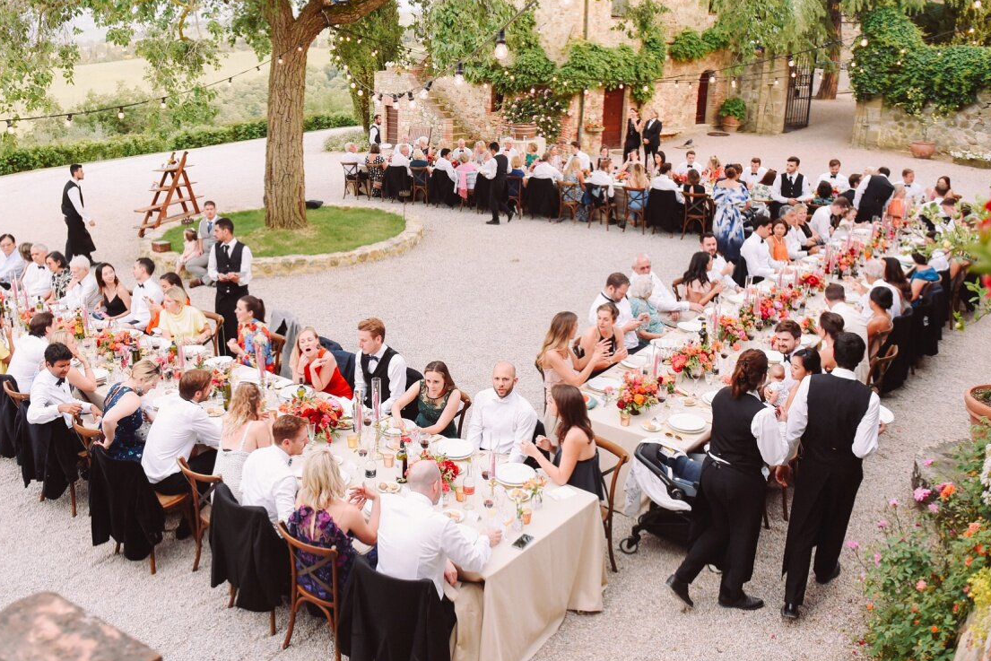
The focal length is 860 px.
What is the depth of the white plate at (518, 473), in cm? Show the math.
Opposite edges: (495, 474), (535, 476)
True size ≈ 22.4 cm
Apparent size = √((535 - 495)² + (476 - 474)²) = 40 px
Distance = focal length × true size / apparent size = 860 × 22.4 / 40 = 481.6 cm
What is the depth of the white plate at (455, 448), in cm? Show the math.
Opposite edges: (430, 447), (474, 451)
True size ≈ 25.7 cm
Apparent size = √((474 - 430)² + (451 - 447)²) = 44 px
Distance = focal length × true size / apparent size = 860 × 25.7 / 44 = 502.3 cm
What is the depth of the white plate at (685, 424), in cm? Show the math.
Opposite edges: (667, 420), (708, 425)
True size ≈ 26.0 cm
Apparent size = √((708 - 667)² + (425 - 420)²) = 41 px
Distance = focal length × true size / apparent size = 860 × 26.0 / 41 = 545.4 cm
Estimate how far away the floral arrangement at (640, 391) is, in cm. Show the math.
Opposite edges: (616, 393), (658, 393)
True size ≈ 27.2 cm
Apparent size = 658 - 616 = 42 px
Distance = focal length × true size / apparent size = 860 × 27.2 / 42 = 557.0 cm
